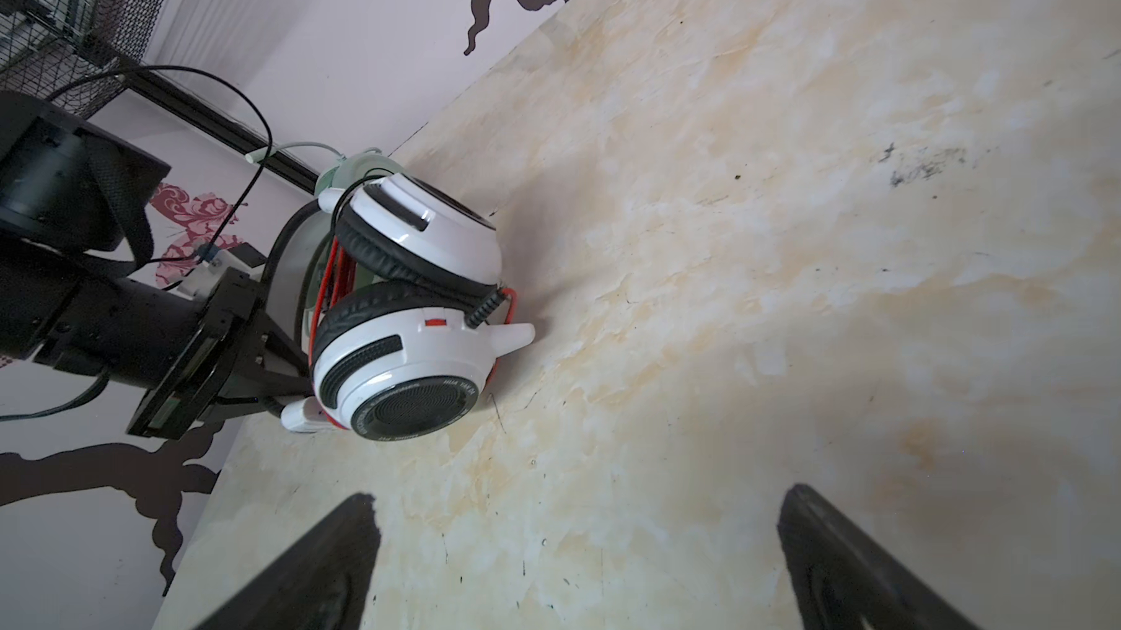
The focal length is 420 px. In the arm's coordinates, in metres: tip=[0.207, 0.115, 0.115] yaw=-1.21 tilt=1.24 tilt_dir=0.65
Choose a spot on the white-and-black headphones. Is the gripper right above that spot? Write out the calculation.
White-and-black headphones: at (413, 318)
Where the gripper would land: (750, 552)
Offset right in the picture ≈ -0.110 m
Offset up in the picture ≈ 0.095 m
Picture right, in the arm's axes = (cos(yaw), sin(yaw)) = (cos(-1.21), sin(-1.21)) = (0.353, -0.936)
Picture up, in the arm's axes = (-sin(yaw), cos(yaw)) = (0.936, 0.353)
Move = offset right · picture right + offset up · picture up = -0.110 · (0.353, -0.936) + 0.095 · (0.936, 0.353) = (0.050, 0.136) m
Goal = tip + move = (0.207, 0.115) + (0.050, 0.136) = (0.257, 0.251) m
Distance to move = √(0.050² + 0.136²) = 0.145 m
Lined up (within 0.02 m)? 0.145 ≥ 0.02, so no
